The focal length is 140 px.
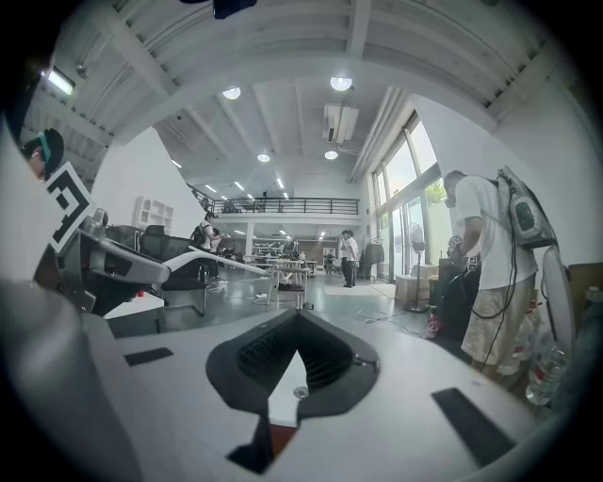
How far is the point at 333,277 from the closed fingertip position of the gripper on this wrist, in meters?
5.453

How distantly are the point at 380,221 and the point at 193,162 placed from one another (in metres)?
9.044

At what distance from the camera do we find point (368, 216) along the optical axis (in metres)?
4.977

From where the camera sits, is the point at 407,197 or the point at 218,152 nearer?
the point at 407,197

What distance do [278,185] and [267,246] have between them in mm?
2962

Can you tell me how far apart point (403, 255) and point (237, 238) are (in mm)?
6350

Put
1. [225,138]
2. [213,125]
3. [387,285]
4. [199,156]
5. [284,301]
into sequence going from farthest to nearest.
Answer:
[199,156], [225,138], [213,125], [387,285], [284,301]

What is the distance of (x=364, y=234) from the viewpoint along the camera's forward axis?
5.271 m

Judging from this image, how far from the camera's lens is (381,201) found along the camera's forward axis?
182.14 inches

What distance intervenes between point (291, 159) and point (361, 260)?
527.3 centimetres

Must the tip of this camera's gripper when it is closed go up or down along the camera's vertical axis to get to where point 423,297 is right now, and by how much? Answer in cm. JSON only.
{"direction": "down", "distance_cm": 94.9}

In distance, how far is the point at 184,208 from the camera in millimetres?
3585

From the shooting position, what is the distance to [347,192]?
19.635ft

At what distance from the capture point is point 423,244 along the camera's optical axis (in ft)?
6.175

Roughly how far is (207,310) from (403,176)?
16.896 feet

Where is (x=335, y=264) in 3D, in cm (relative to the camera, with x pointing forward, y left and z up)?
(641.6, -160.0, -115.1)

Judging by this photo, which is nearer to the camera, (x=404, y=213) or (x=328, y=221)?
(x=404, y=213)

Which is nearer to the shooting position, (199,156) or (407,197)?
(407,197)

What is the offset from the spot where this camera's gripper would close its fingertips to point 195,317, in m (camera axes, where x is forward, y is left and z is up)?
(1.281, 1.295, -0.917)

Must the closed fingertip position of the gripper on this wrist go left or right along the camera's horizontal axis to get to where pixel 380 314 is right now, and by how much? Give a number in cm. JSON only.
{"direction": "right", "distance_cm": 115.9}

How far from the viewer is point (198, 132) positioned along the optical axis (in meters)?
4.214

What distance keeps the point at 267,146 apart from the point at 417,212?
5.953m

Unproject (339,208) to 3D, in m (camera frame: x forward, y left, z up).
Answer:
(5.934, -1.652, 1.319)

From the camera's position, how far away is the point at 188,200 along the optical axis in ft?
12.568

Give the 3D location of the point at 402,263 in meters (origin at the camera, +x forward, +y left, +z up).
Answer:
(3.294, -2.695, -0.637)

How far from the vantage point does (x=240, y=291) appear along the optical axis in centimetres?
282.7

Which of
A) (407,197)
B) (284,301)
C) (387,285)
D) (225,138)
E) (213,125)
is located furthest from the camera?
(225,138)
